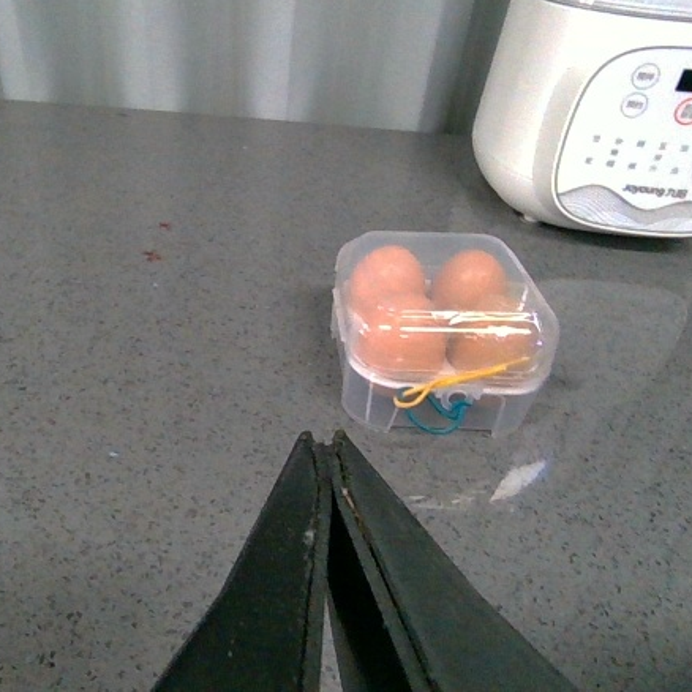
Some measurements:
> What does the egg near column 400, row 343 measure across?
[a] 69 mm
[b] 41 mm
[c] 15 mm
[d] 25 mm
b
